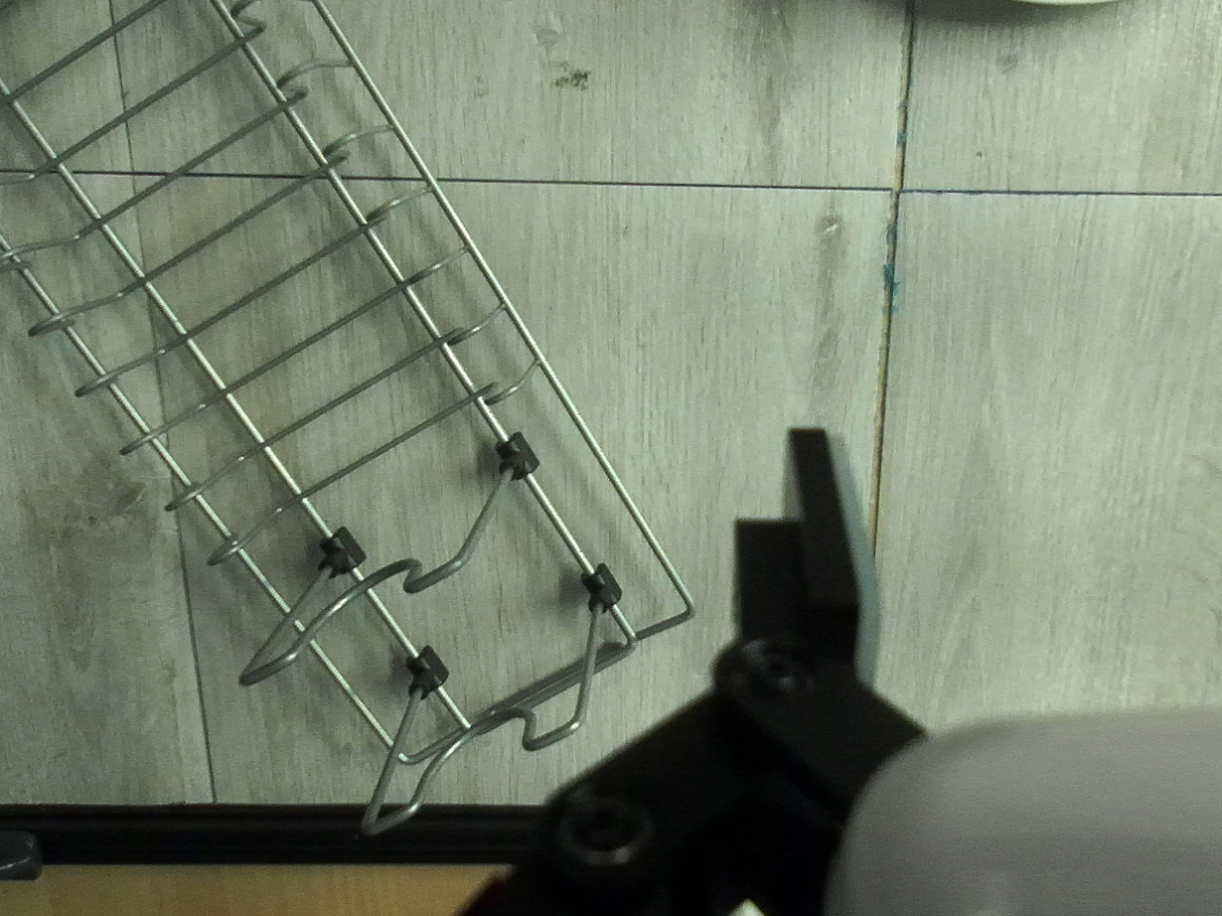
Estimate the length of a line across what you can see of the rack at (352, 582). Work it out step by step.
Real span ≈ 17.6 cm
Edges: (121, 450), (461, 221)
Span in the image = sqrt((461 - 121)^2 + (450 - 221)^2) = 410 px
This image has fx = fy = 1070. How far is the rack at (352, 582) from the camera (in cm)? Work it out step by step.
Distance from the camera = focal length * real span / span in the image = 1070 * 17.6 / 410 = 45.9 cm
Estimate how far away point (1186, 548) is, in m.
0.494
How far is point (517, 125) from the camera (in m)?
0.428
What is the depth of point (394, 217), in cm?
43.5
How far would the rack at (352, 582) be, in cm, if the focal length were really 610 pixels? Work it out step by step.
Distance from the camera = focal length * real span / span in the image = 610 * 17.6 / 410 = 26.2 cm
